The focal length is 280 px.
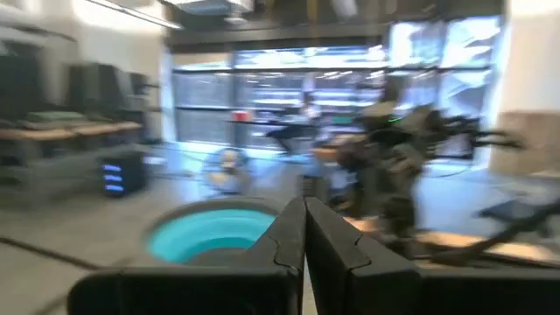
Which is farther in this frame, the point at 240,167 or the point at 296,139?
the point at 296,139

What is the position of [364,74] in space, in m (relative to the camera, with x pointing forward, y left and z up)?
(4.006, -1.172, 1.213)

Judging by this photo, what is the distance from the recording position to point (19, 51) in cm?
345.0

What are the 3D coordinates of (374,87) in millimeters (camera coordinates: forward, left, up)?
(3985, -1301, 1021)

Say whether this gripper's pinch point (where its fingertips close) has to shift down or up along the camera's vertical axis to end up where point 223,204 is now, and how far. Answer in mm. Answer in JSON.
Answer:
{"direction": "down", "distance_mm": 51}

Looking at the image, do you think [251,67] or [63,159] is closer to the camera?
[63,159]

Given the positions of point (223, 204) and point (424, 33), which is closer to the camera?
point (223, 204)

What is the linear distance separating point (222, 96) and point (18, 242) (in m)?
3.290

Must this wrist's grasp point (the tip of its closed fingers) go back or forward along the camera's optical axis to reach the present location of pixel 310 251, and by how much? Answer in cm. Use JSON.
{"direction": "back", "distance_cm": 2.2}

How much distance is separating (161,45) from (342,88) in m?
3.317

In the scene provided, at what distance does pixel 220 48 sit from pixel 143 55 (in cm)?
132.0

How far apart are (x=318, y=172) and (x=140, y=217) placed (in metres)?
1.787

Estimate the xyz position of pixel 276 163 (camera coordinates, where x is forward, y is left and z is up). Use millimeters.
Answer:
(4572, 78, -46)

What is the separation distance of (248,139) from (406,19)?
111.91 inches

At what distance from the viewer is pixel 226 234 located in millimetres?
431

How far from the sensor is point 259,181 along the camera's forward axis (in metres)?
3.738

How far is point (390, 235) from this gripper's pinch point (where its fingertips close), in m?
0.666

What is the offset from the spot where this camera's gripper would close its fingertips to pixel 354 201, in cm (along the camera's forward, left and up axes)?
(39.5, -12.0, -5.5)

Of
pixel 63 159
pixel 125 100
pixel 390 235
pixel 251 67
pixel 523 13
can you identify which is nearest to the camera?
pixel 390 235

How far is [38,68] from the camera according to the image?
11.696ft

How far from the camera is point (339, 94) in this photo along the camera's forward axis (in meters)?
4.144

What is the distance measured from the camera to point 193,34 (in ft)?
15.881

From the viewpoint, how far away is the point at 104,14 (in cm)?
421.5

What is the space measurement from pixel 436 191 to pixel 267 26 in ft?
11.054

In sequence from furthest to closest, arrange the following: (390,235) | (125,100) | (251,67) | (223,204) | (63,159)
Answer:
(251,67) > (125,100) > (63,159) > (390,235) > (223,204)

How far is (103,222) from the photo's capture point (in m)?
2.652

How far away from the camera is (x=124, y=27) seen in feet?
14.629
